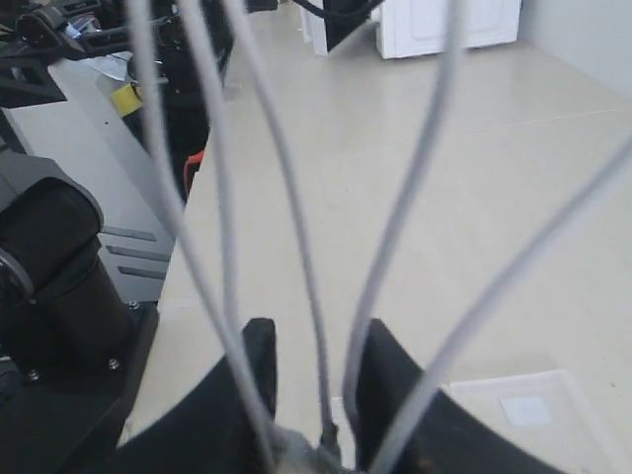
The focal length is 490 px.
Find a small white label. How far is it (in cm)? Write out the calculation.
Position in the image: (523, 410)
Opposite edges: (505, 412), (548, 410)
Span in pixels = sqrt((548 - 505)^2 + (412 - 410)^2) = 43 px
Physical span ≈ 3.1 cm
Distance from the camera = focal length * physical span / span in pixels = 490 * 3.1 / 43 = 35.3 cm
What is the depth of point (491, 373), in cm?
40.6
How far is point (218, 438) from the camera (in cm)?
6.8
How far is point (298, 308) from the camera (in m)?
0.498
